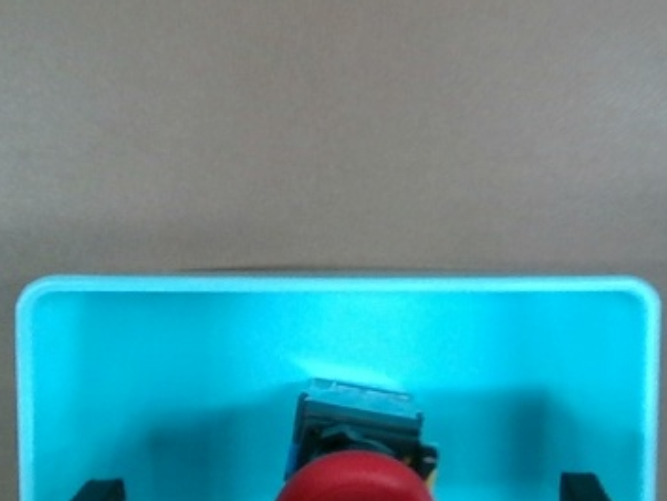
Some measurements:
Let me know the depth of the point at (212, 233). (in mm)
234
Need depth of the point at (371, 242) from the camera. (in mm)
234
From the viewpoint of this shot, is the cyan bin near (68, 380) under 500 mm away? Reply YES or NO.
YES
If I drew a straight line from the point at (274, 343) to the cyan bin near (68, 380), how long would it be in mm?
68
